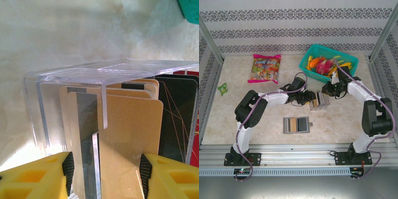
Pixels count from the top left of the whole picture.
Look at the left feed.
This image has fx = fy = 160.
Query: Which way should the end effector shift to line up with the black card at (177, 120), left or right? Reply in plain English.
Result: Compared with the jaws, the black card at (177, 120) is off to the right.
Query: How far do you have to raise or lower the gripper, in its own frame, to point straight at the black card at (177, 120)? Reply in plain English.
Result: Viewed through the wrist-mounted camera, the black card at (177, 120) is displaced vertically from the gripper's boresight by 0.018m up.
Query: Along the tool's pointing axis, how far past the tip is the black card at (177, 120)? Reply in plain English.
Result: In the gripper's forward direction, the gap from the tips to the black card at (177, 120) measures 0.015m.
